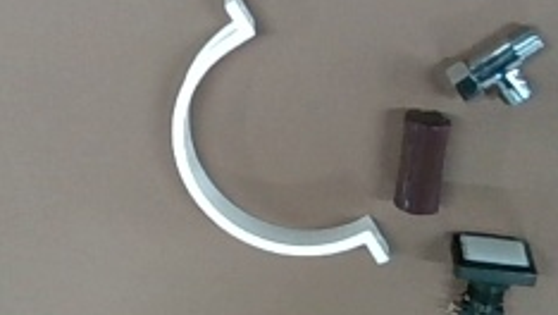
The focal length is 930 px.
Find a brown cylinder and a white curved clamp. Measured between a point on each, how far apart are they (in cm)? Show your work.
Brown cylinder: pixel (423, 153), depth ≈ 56.9 cm
White curved clamp: pixel (284, 242), depth ≈ 60.6 cm
Offset in the image plane ≈ 10.4 cm
Depth offset = 60.6 − 56.9 = 3.7 cm
Distance = √(offset in the image plane² + depth offset²) = √(10.4² + 3.7²) = 11.0 cm
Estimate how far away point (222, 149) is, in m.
0.612
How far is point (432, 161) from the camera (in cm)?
57.0
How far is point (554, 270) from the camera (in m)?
0.610
